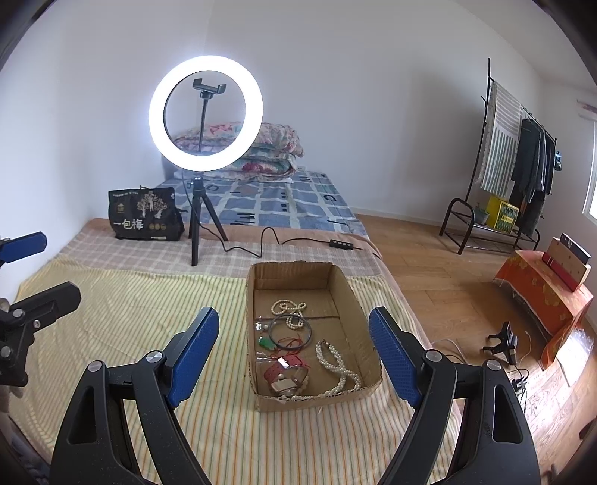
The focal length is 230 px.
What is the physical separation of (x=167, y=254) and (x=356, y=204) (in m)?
1.585

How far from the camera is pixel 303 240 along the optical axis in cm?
65.0

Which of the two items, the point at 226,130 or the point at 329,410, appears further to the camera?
the point at 226,130

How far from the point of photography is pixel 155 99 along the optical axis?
1.127ft

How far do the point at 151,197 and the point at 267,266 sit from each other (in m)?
0.380

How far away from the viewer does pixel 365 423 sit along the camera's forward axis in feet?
0.753

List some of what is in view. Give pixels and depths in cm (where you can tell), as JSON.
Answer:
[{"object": "bed", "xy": [130, 309], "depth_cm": 34.7}, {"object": "ring light", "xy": [205, 111]}, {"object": "snack bag", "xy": [143, 214], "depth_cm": 52.9}]

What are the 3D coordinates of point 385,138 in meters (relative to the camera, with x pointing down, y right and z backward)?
(-0.841, 0.701, -1.519)

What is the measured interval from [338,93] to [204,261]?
151.0 centimetres

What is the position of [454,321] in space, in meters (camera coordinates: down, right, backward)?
(0.341, 0.747, -0.839)

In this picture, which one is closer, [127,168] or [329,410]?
[329,410]

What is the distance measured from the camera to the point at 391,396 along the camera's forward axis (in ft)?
0.887

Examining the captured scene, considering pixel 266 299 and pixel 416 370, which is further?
pixel 266 299

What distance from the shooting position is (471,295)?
1.014 meters

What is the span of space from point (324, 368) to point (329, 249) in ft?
1.198

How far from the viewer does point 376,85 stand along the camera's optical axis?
4.269 ft

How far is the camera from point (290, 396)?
25.5 centimetres

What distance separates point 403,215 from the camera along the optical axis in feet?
6.100
